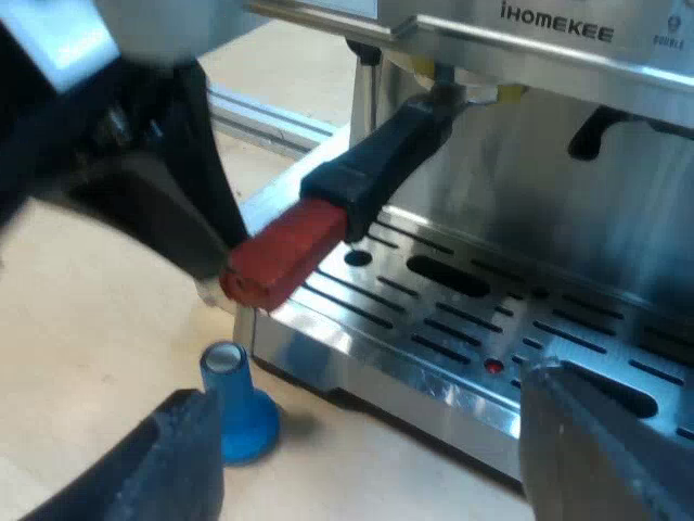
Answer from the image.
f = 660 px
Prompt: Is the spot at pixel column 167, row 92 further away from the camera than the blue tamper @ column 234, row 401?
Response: no

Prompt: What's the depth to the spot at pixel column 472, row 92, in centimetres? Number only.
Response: 29.6

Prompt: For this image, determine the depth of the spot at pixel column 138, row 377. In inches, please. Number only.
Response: 16.8

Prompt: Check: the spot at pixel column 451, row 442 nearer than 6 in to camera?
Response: no

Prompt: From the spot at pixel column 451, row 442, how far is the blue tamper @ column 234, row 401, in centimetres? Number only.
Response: 12.0

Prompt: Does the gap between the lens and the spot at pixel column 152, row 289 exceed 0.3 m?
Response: yes

